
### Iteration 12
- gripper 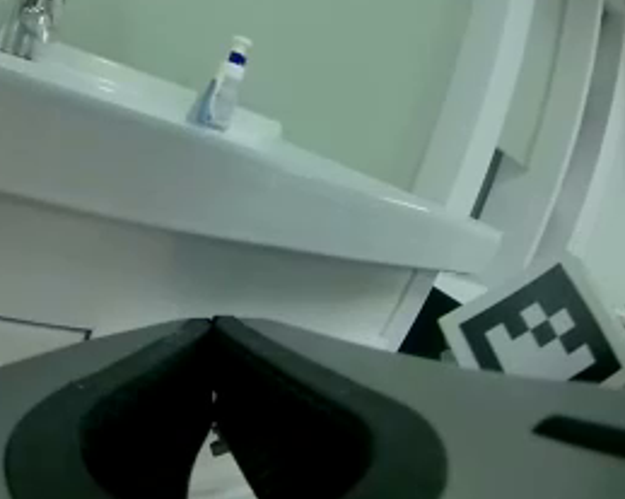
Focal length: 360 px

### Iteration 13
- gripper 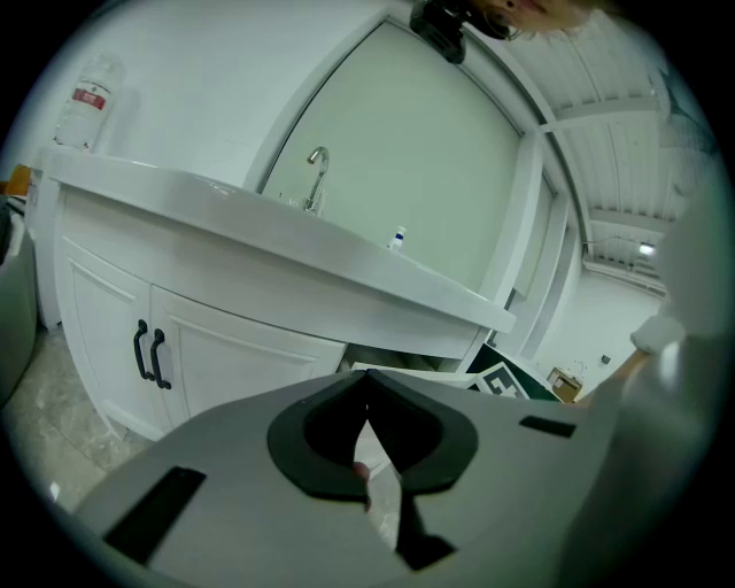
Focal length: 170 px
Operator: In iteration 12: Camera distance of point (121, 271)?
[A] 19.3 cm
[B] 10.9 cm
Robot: A
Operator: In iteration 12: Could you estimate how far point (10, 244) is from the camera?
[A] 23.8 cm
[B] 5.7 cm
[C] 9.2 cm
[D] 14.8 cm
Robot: D
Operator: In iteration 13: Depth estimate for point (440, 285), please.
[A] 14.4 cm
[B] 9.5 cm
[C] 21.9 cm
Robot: C
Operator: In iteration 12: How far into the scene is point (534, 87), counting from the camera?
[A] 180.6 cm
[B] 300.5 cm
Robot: A
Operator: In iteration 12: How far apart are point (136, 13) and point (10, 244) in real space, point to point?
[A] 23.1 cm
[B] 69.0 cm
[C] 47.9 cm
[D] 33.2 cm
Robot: B
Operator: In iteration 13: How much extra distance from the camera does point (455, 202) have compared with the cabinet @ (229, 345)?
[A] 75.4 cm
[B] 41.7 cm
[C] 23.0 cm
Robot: A
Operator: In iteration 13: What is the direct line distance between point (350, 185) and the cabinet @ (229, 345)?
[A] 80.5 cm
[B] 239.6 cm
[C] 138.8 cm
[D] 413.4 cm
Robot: A
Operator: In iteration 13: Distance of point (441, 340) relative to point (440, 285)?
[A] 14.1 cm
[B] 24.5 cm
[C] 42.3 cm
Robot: A
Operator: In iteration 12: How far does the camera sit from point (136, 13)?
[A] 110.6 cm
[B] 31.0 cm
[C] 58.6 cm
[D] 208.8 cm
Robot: C
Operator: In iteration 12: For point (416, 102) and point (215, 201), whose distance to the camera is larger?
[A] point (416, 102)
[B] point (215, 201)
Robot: A
